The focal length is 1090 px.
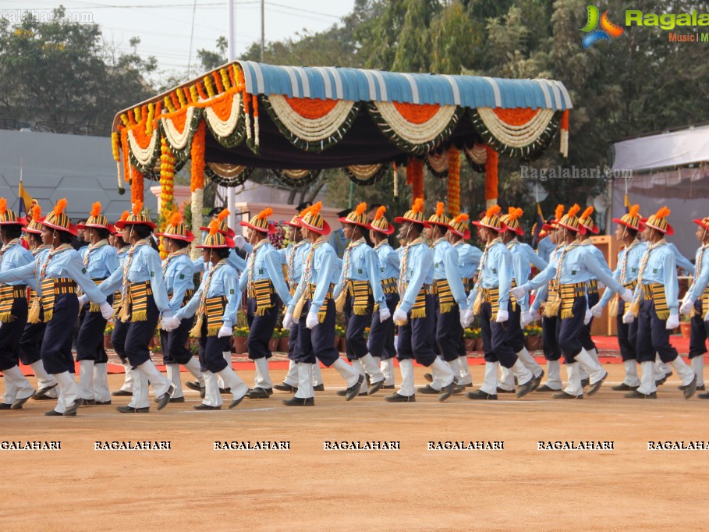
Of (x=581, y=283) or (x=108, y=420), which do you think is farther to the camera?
(x=581, y=283)

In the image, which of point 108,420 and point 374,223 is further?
point 374,223

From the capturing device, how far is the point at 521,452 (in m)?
7.93

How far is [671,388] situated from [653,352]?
5.54ft

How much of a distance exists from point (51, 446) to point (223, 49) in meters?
43.9

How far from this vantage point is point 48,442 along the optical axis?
325 inches

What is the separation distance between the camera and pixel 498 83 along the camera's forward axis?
18.4 metres

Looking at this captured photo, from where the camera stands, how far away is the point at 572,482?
6.84 metres

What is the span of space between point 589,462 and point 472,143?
1317cm

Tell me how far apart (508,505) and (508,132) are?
41.8 ft

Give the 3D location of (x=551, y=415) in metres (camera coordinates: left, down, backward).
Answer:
(-1.84, 1.39, -10.09)

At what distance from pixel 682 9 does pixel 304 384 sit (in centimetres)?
2527

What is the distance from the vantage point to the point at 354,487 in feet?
21.9

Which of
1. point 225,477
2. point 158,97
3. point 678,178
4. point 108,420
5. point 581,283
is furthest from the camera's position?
point 678,178

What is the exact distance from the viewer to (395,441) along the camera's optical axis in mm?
8348

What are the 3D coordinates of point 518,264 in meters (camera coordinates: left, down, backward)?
(-1.79, -0.02, -11.85)

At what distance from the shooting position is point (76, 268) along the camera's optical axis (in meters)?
10.2

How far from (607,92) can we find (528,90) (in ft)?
40.3

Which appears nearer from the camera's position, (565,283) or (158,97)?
(565,283)

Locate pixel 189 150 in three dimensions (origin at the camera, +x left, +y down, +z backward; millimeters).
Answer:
(2691, -1885, -17708)

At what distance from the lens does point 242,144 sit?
64.7 ft

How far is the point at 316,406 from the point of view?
10.9 m

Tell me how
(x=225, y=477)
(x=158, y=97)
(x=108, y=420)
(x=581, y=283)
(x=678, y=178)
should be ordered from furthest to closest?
(x=678, y=178), (x=158, y=97), (x=581, y=283), (x=108, y=420), (x=225, y=477)
